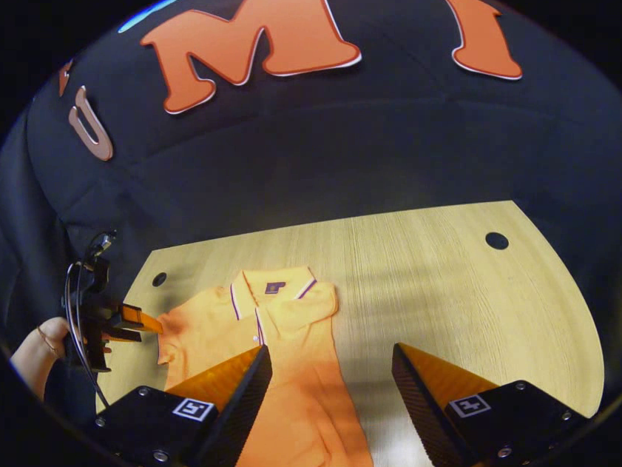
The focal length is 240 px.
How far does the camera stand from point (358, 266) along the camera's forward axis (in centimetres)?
44.9

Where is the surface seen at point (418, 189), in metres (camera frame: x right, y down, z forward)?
(0.243, -0.119, 0.498)

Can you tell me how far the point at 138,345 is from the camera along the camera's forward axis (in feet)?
1.262

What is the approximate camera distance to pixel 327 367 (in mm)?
291

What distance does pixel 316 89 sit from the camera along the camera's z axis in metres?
0.338

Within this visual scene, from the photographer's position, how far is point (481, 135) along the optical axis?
0.357m

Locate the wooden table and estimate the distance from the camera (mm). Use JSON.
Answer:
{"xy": [442, 274], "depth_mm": 378}

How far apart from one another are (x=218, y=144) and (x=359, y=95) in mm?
289

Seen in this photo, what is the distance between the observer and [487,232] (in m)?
0.428

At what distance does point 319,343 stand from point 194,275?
38.7cm

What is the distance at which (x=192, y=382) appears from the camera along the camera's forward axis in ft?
0.284

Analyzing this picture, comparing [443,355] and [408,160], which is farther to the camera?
[408,160]

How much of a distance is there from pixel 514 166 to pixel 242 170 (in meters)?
0.632

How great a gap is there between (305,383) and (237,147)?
484mm

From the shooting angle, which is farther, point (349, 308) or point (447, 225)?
point (447, 225)

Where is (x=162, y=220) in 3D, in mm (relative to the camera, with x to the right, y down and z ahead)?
(-424, -49, 584)

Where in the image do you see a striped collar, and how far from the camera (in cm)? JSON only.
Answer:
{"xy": [268, 283], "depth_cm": 46.1}

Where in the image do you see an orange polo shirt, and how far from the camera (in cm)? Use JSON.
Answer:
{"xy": [294, 394], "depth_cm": 26.1}

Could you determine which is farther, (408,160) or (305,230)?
(305,230)

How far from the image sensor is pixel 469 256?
0.394 meters
